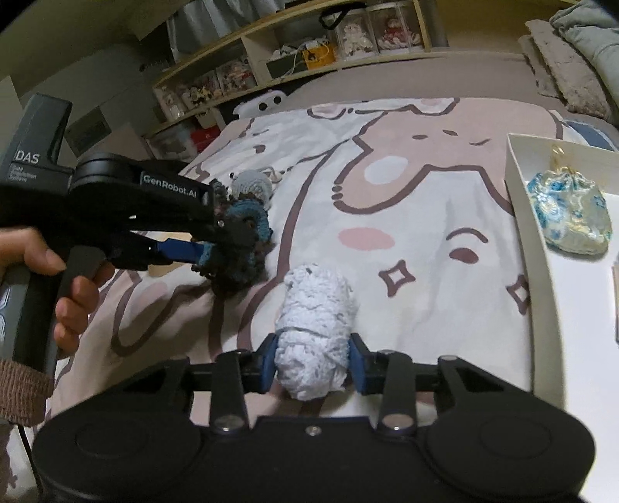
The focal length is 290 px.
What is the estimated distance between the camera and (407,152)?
1.083ft

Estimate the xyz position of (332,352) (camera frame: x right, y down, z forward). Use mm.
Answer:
(7, 36, 121)

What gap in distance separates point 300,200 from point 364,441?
28.9 cm

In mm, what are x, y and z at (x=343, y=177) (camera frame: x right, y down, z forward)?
(32, -107, 325)

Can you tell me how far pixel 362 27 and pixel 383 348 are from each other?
1168mm

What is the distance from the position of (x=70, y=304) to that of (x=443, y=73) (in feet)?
2.909

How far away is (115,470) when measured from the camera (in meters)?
0.033

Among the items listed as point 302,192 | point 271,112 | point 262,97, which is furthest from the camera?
point 262,97

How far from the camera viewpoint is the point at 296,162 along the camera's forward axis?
39.1cm

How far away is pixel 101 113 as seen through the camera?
154.8 centimetres

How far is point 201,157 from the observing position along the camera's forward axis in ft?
1.772

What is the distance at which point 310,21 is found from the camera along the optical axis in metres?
0.944

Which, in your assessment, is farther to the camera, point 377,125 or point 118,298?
point 377,125

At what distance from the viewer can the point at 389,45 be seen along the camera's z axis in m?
0.808

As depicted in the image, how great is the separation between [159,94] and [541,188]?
177.7 centimetres

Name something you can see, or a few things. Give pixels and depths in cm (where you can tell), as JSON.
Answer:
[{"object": "blue-and-cream patterned drawstring pouch", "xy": [571, 215]}, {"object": "pale blue-white crocheted roll", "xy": [315, 333], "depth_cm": 12.2}, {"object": "shallow white cardboard box", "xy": [520, 201], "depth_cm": 17.8}]

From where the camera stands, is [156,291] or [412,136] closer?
[156,291]

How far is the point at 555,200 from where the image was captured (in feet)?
0.534
